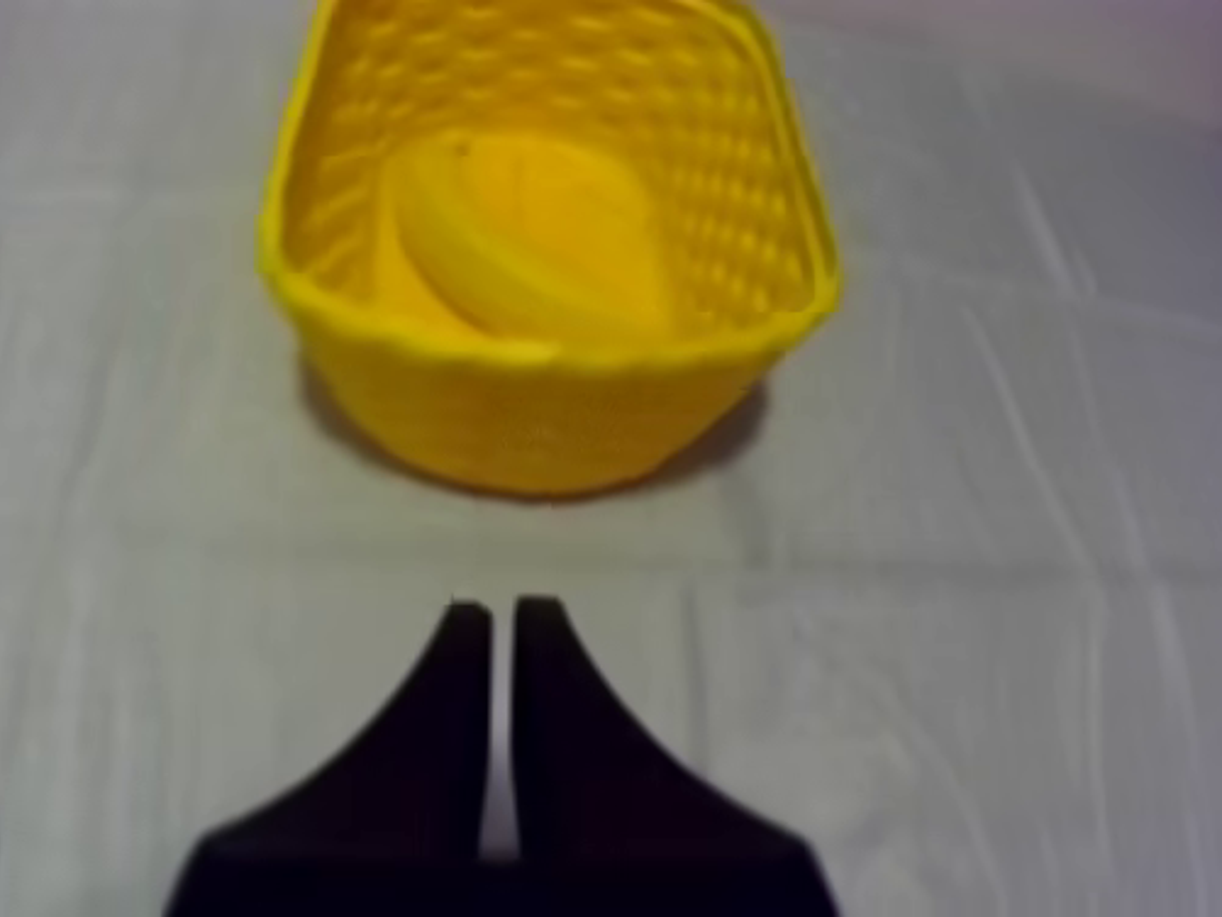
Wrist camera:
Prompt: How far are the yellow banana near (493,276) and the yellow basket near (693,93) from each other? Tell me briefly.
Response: Somewhere around 4.7 inches.

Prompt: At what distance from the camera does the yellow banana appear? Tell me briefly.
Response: I'd say 15.2 inches.

